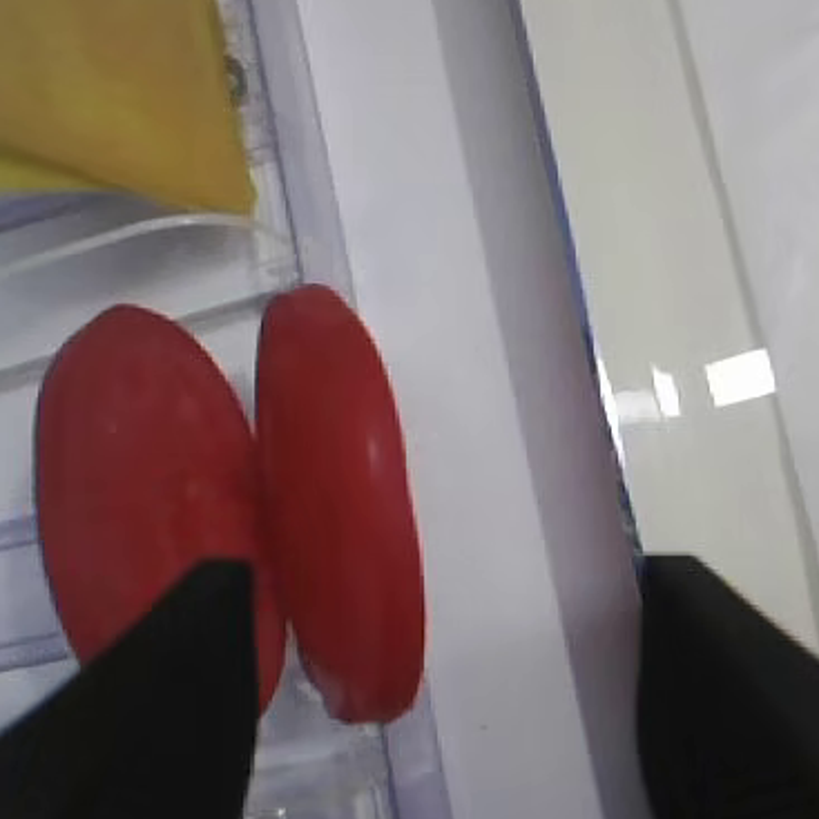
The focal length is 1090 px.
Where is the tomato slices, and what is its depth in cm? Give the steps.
Pixel: (331, 496)
Endpoints: (311, 283), (366, 722)
Size in pixels = sqrt((366 - 311)^2 + (722 - 283)^2) = 442 px
Real size: about 7.7 cm
Depth = focal length * real size / size in pixels = 1090 * 7.7 / 442 = 19.0 cm
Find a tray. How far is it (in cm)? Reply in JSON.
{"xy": [670, 233], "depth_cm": 23.5}
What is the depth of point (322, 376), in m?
0.18
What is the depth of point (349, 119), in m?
0.26
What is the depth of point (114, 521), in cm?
18.7
